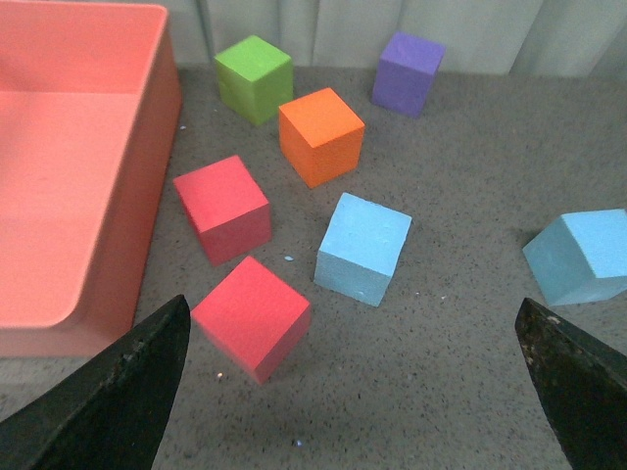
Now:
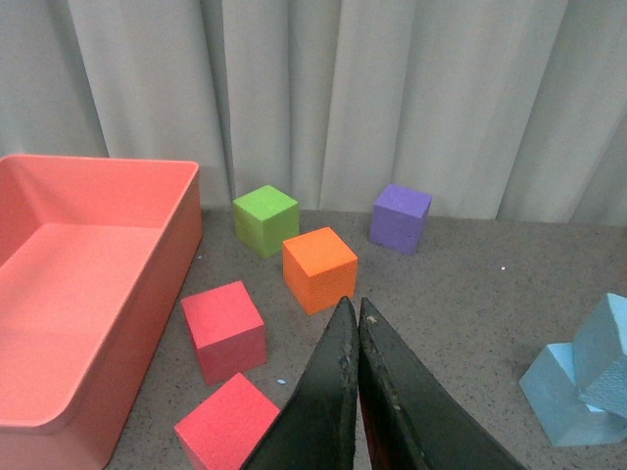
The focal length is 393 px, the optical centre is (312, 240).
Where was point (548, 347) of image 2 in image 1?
[562, 216]
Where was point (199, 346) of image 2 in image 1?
[201, 229]
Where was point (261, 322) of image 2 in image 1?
[264, 201]
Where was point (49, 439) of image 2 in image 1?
[65, 333]
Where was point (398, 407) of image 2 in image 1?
on the gripper
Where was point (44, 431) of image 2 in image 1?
[58, 329]
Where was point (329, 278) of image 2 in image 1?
[333, 148]
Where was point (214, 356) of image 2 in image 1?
[218, 239]
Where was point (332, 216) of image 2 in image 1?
[328, 73]
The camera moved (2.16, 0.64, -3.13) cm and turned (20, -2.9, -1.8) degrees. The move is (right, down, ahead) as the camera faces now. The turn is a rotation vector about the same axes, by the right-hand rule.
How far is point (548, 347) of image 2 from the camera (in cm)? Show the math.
Same point in image 1: (562, 216)
Lens distortion: small
Without the rotation = (562, 216) rotated by (-20, 2.9, 1.8) degrees = (602, 367)
Disparity in x = 602 - 548 = 54 px
Pixels from centre = 602 - 312 = 290 px
Depth = (focal length * move right - pixels from centre * move ahead) / disparity = (393 * 2.16 - 290 * (-3.13)) / 54 = (848.88 - (-907.7)) / 54 = 1756.58 / 54 = 32.5 cm
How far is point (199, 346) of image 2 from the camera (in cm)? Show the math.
Same point in image 1: (201, 229)
Lens distortion: small
Without the rotation = (201, 229) rotated by (-20, 2.9, 1.8) degrees = (215, 366)
Disparity in y = 366 - 346 = 20 px
Pixels from centre = 366 - 240 = 126 px
Depth = (focal length * move down - pixels from centre * move ahead) / disparity = (393 * 0.64 - 126 * (-3.13)) / 20 = (251.52 - (-394.38)) / 20 = 645.9 / 20 = 32.3 cm
